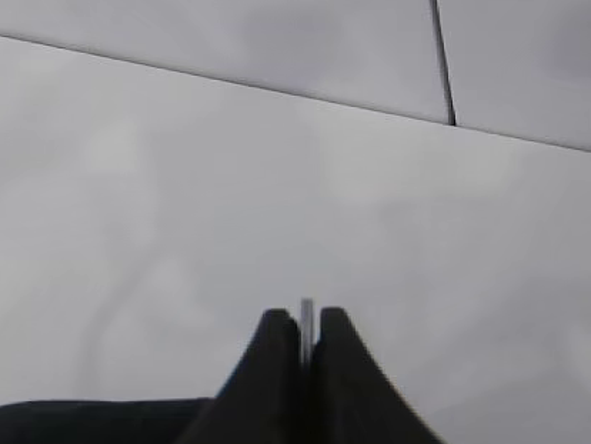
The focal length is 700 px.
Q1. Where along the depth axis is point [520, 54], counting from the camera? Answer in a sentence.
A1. The camera sees point [520, 54] at a depth of 300 millimetres.

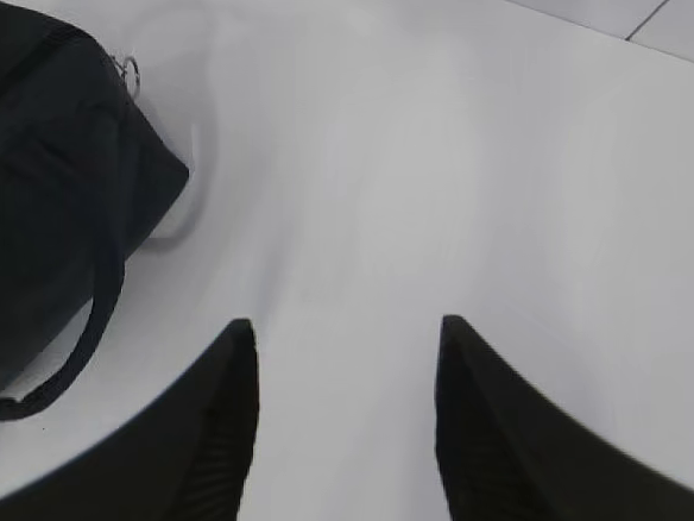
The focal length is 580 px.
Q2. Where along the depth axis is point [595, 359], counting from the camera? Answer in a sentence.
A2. The camera sees point [595, 359] at a depth of 459 millimetres.

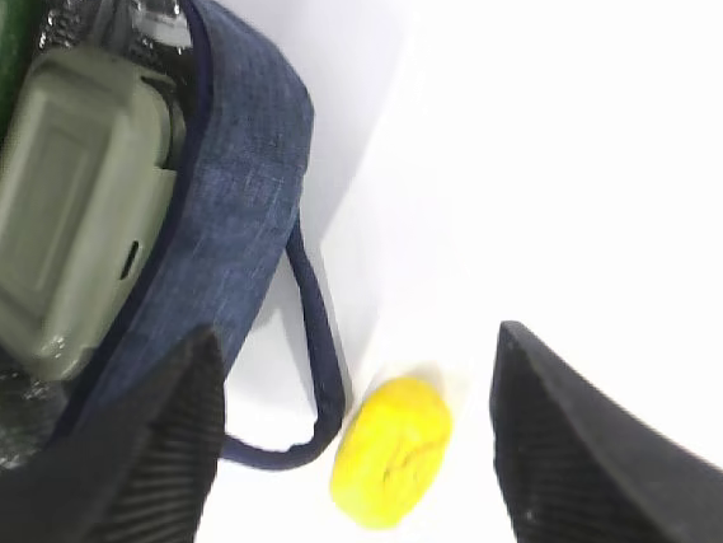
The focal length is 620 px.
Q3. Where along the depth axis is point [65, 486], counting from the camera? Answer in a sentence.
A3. The camera sees point [65, 486] at a depth of 71 millimetres.

